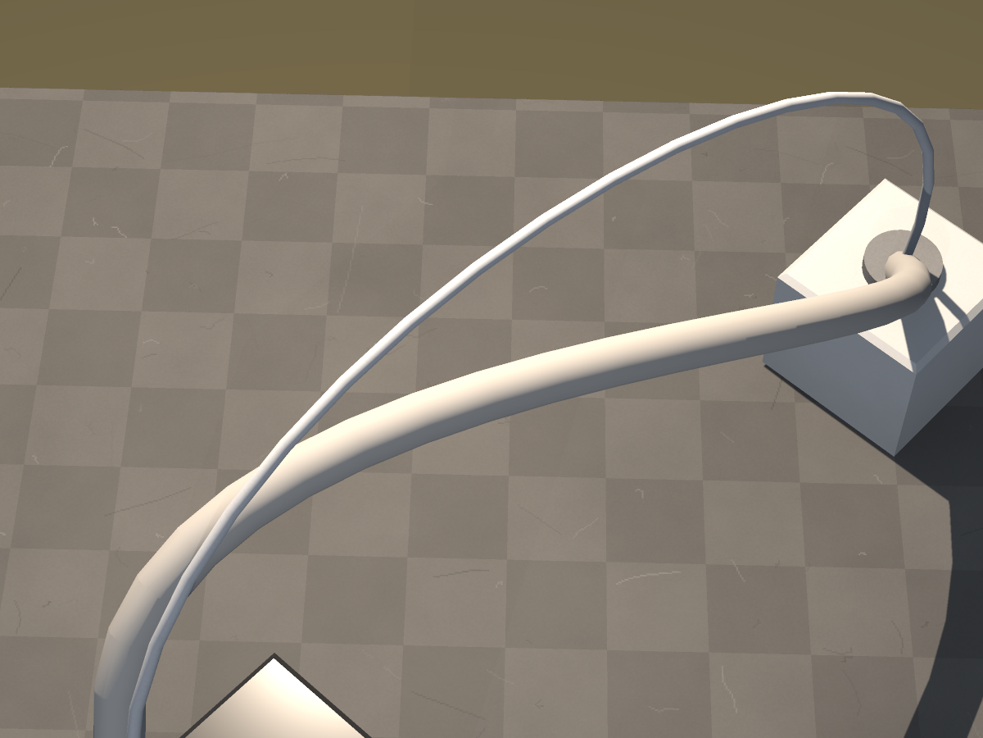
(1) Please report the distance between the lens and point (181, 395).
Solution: roughly 812 mm
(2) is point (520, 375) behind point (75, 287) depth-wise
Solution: no
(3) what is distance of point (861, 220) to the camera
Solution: roughly 793 mm
